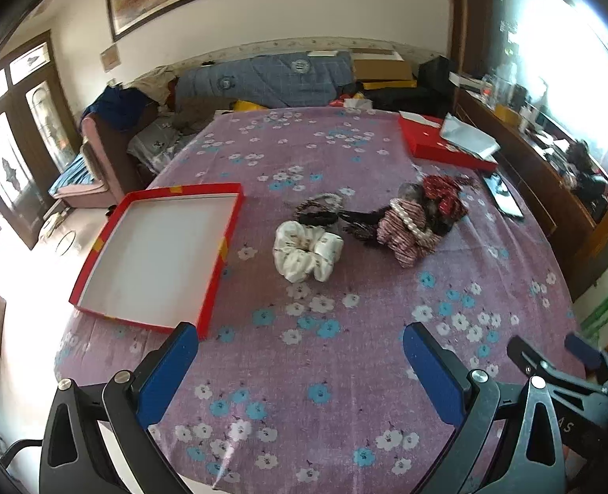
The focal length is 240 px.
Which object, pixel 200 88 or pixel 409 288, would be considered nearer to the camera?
pixel 409 288

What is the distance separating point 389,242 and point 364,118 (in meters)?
0.514

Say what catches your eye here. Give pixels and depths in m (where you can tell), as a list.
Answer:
- white scrunchie (307,249): 0.316 m
- empty red tray (221,243)
- red scrunchie (443,192): 0.290 m
- striped pink scrunchie (406,233): 0.287 m

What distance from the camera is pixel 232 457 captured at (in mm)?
163

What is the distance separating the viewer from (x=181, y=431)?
0.176 m

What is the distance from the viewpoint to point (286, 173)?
45.8 cm

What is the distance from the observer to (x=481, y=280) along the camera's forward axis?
0.283 metres

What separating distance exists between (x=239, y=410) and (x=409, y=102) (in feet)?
4.833

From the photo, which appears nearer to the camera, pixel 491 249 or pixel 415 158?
pixel 491 249

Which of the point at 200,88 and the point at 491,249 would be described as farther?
the point at 200,88

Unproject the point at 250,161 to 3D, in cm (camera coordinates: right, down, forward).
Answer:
(-11.6, -18.6, 49.8)

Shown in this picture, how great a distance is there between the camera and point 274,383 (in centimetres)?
22.2

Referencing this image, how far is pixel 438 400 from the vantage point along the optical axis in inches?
2.63

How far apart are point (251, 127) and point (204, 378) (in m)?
0.635

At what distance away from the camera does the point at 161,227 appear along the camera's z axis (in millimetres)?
367

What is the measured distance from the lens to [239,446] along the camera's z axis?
172 mm

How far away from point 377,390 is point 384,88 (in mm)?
1428

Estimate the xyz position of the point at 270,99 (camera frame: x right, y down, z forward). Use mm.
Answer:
(-233, -1043, 1474)
